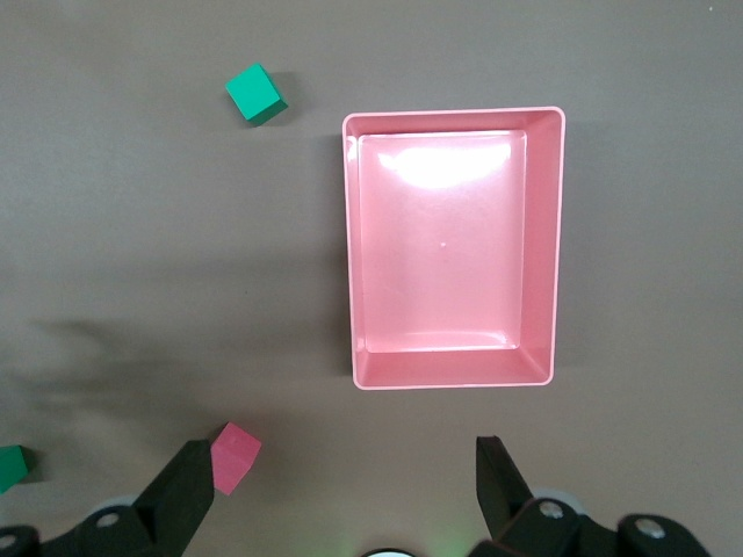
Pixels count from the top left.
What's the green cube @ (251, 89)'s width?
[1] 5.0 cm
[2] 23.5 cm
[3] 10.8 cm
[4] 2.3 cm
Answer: [1]
